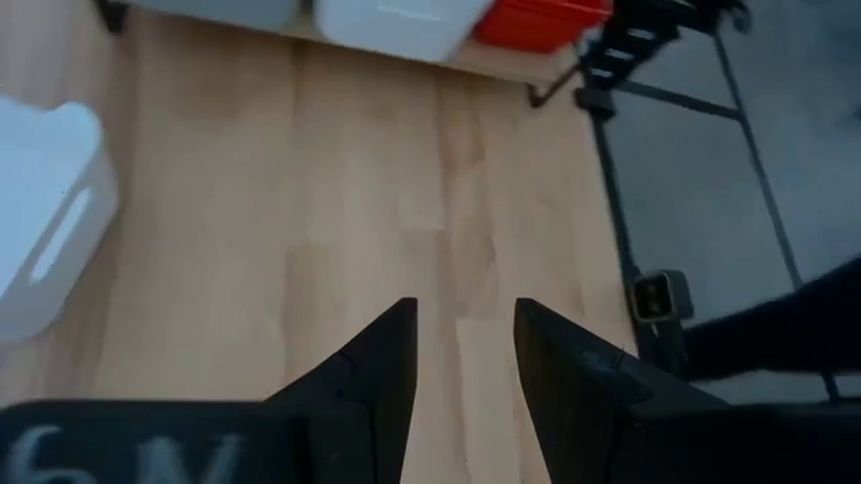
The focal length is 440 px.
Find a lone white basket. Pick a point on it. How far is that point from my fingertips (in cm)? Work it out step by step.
Where the fingertips would meet: pixel (473, 322), depth ≈ 11.0 cm
Lone white basket: pixel (39, 230), depth ≈ 22.0 cm
Forward = object depth − fingertip depth = 22.0 − 11.0 = 11.0 cm
Right of the fingertips ≈ -21.1 cm
Down from the fingertips ≈ -2.7 cm
Total distance = √(forward² + right² + down²) = √(11.0² + (-21.1)² + (-2.7)²) = 23.9 cm
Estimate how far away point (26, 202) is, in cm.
22.4
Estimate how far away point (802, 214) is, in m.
2.088
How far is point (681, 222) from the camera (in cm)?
175.9
